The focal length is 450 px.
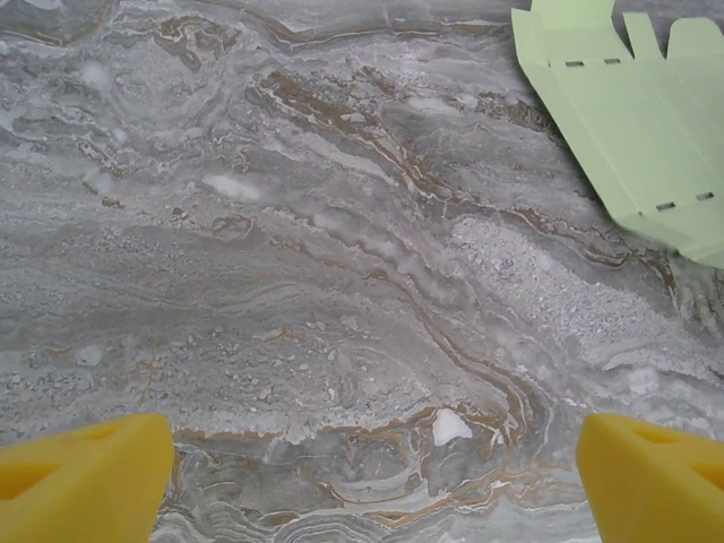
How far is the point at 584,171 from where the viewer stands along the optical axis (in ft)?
1.085

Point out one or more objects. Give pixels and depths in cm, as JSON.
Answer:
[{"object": "paper box", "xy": [634, 123], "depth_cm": 36.9}]

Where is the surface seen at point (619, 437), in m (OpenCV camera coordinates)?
(0.045, 0.029, 0.078)

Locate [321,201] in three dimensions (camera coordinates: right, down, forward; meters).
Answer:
(-0.028, -0.042, 0.268)

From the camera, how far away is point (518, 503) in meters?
0.225

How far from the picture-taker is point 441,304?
10.22 inches

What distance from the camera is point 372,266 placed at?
259mm

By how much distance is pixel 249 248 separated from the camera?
0.246 metres

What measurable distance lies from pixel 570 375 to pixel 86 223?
283 mm

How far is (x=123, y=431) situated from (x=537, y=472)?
0.219 m

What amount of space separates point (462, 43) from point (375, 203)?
7.04 inches

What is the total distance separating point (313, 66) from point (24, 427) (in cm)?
26.8

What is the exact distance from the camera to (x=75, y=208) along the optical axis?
0.232 meters

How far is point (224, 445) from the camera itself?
20.5 centimetres

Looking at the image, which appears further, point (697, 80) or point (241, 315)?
point (697, 80)

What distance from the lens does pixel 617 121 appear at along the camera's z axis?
0.364m

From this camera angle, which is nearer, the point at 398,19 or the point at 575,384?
the point at 575,384

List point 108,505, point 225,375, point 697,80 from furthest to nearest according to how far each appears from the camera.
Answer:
point 697,80
point 225,375
point 108,505
